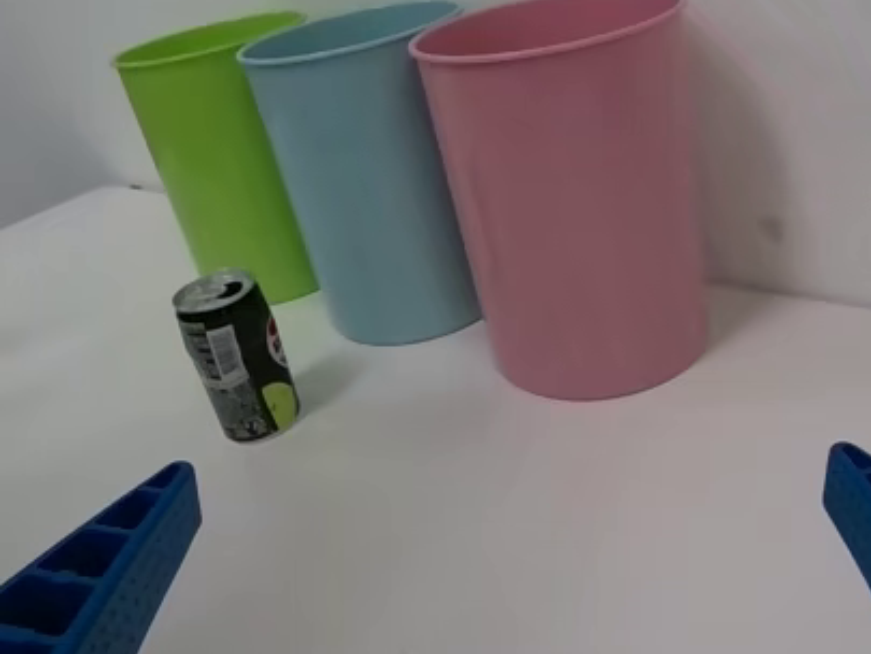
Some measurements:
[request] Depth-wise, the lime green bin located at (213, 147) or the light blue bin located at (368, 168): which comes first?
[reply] the light blue bin
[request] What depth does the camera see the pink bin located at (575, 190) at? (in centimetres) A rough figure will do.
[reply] 46 cm
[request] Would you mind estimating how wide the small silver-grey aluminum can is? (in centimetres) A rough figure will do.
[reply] 5 cm
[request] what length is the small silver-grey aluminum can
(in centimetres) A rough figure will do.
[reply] 11 cm
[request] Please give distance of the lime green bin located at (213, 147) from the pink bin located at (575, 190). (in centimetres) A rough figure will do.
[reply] 34 cm
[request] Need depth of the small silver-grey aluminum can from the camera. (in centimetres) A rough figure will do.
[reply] 52 cm
